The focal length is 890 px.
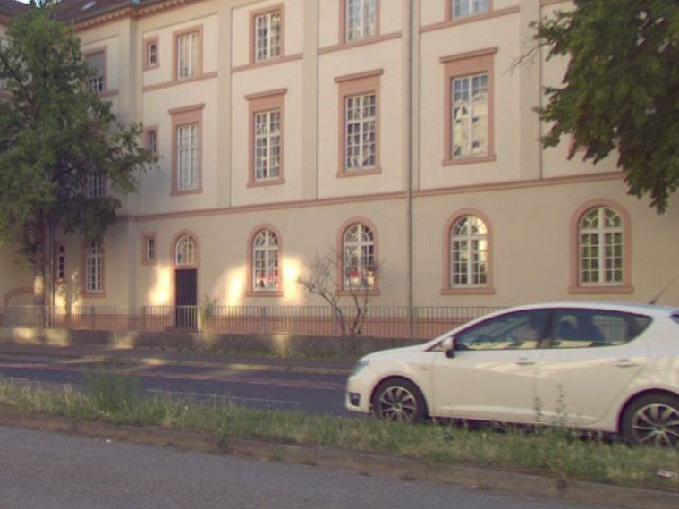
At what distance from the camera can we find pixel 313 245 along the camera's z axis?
30.3m

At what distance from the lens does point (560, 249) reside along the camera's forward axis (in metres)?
26.6

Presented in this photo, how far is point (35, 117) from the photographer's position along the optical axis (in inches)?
1276

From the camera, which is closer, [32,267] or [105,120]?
[105,120]

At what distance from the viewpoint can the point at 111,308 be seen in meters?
34.1

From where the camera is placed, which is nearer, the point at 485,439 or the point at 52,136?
the point at 485,439

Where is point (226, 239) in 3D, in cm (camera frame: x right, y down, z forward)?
(-402, -56, 3206)

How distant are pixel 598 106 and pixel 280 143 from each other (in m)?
13.7

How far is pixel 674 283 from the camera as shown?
25.3m

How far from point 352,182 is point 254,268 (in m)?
4.62

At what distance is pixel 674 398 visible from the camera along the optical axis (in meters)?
8.80

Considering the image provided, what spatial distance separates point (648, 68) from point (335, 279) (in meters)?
12.9

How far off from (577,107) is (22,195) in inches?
653

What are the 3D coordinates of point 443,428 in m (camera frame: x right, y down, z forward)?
(1.01, 1.72, 9.55)

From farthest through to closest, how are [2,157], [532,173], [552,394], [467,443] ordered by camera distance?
[2,157] → [532,173] → [552,394] → [467,443]

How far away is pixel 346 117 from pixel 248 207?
4.58 meters

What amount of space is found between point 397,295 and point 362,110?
19.6 feet

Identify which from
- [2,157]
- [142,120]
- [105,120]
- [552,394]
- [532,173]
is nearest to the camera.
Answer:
[552,394]

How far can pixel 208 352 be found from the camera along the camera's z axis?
2691cm

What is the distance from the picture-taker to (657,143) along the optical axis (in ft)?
68.3

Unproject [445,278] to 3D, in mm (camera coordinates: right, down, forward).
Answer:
(3013, 705, 28128)

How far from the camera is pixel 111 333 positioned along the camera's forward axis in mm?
33992

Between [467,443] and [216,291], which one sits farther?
[216,291]
